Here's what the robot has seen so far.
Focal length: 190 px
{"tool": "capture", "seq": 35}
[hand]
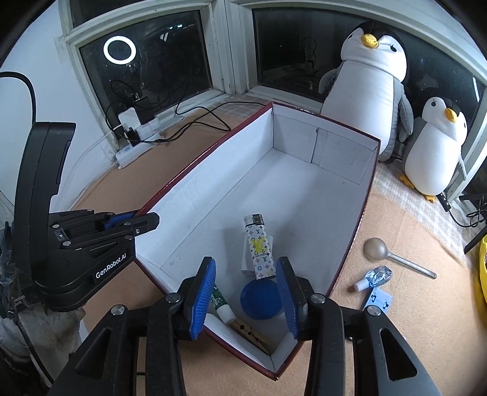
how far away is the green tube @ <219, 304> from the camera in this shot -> Approximately 18.9 cm
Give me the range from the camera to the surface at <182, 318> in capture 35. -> Approximately 6.6 cm
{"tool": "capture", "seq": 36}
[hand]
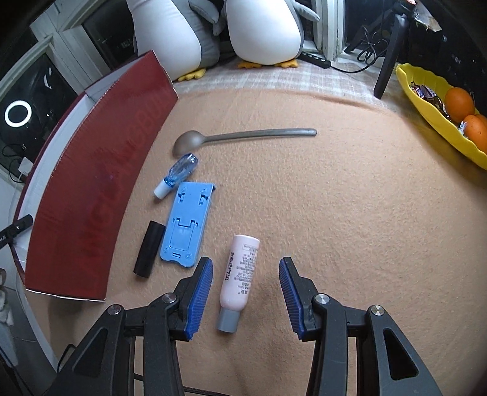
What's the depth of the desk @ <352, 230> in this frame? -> Approximately 14.0 cm
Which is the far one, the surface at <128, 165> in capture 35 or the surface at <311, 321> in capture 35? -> The surface at <128, 165> in capture 35
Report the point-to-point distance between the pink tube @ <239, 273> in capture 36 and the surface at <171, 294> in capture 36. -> Approximately 5.9 cm
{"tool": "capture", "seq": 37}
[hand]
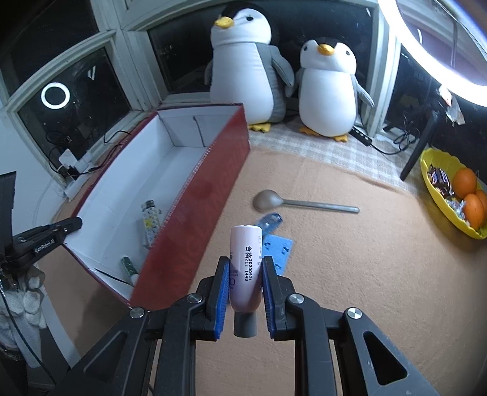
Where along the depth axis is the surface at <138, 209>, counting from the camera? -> Approximately 31.9 cm
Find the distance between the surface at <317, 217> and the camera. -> Approximately 26.5 cm
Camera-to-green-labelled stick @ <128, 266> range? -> Approximately 23.4 cm
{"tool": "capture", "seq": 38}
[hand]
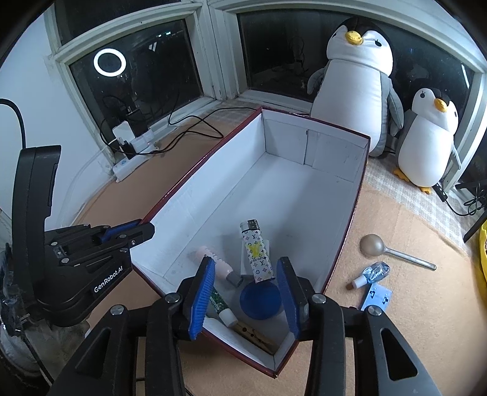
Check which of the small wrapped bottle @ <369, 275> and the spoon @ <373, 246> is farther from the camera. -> The spoon
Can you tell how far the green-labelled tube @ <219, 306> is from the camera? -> Approximately 19.7 cm
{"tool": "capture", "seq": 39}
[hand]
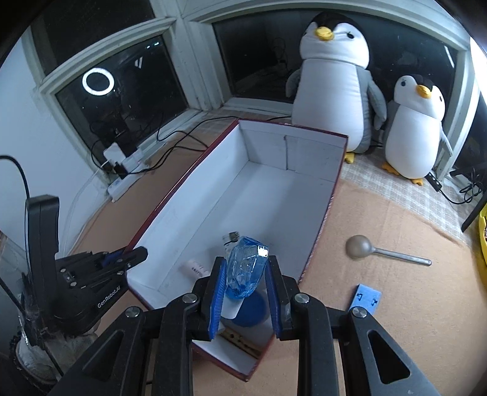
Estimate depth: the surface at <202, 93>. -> Approximately 57.8 cm
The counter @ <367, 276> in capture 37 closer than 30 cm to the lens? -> Yep
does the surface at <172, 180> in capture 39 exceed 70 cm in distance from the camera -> Nope
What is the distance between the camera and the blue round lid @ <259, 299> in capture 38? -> Approximately 20.2 cm
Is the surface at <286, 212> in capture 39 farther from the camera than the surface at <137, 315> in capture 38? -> Yep
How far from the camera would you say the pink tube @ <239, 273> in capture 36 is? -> Approximately 12.5 cm
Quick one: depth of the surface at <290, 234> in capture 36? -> Approximately 15.0 cm
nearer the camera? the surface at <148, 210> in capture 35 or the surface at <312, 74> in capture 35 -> The surface at <148, 210> in capture 35
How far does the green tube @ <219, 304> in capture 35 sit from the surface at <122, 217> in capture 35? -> Approximately 14.1 cm
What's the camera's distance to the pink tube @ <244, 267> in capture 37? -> Approximately 10.7 cm
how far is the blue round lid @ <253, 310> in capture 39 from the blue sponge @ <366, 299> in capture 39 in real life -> Approximately 15.1 cm
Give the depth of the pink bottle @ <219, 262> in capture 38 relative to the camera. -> Approximately 23.5 cm
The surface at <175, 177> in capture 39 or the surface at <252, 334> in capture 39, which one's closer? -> The surface at <252, 334> in capture 39
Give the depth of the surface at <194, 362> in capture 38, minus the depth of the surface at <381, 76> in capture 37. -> -8.7 cm
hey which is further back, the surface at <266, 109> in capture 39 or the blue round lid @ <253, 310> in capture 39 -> The surface at <266, 109> in capture 39
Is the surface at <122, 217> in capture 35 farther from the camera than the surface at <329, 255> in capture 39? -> Nope
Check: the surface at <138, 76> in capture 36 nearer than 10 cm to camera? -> Nope
